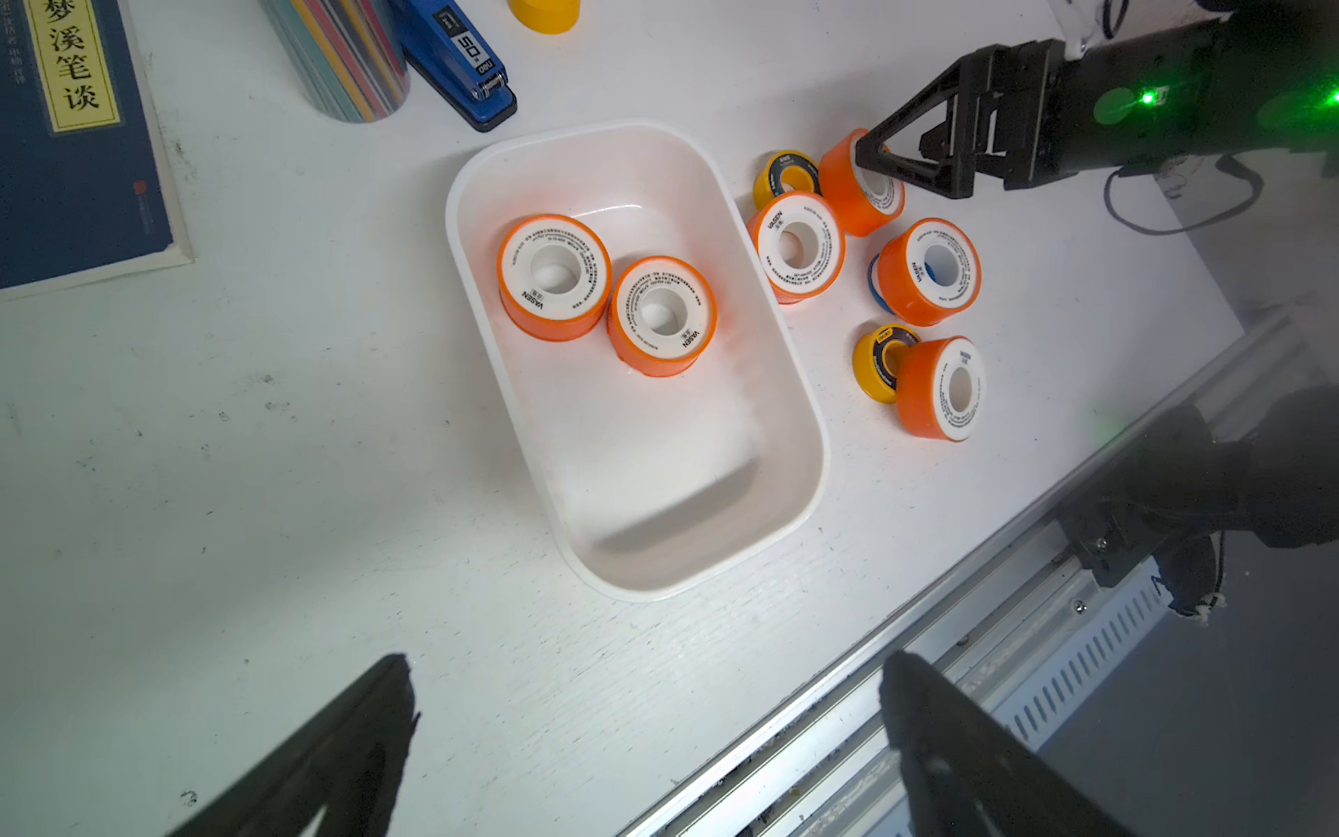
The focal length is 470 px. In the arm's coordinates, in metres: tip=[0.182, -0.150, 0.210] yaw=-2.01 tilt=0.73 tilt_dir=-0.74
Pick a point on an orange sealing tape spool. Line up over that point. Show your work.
Orange sealing tape spool: at (555, 268)
Where the gripper would land: (578, 578)
Error right in the picture: about -0.021 m
Error up in the picture: about 0.179 m
Picture right, in the arm's axes = (cos(yaw), sin(yaw)) = (cos(-2.01), sin(-2.01)) = (-0.425, -0.905)
Picture up, in the arm's axes = (-sin(yaw), cos(yaw)) = (0.905, -0.425)
Move = error right * picture right + error up * picture up = -0.021 * (-0.425, -0.905) + 0.179 * (0.905, -0.425) = (0.171, -0.057) m
Target = tip + move = (0.182, -0.150) + (0.171, -0.057) = (0.353, -0.207) m
Distance to move = sqrt(0.171^2 + (-0.057)^2) = 0.180 m
Lined up before the move (within 0.02 m)? 0.180 >= 0.02, so no
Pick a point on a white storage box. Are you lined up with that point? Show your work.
White storage box: at (676, 469)
Where the gripper would land: (578, 578)
Error right in the picture: about 0.062 m
Error up in the picture: about 0.063 m
Picture right, in the arm's axes = (cos(yaw), sin(yaw)) = (cos(-2.01), sin(-2.01)) = (-0.425, -0.905)
Picture up, in the arm's axes = (-sin(yaw), cos(yaw)) = (0.905, -0.425)
Move = error right * picture right + error up * picture up = 0.062 * (-0.425, -0.905) + 0.063 * (0.905, -0.425) = (0.031, -0.083) m
Target = tip + move = (0.182, -0.150) + (0.031, -0.083) = (0.213, -0.233) m
Distance to move = sqrt(0.031^2 + (-0.083)^2) = 0.089 m
Lined up (within 0.02 m)? 0.089 >= 0.02, so no
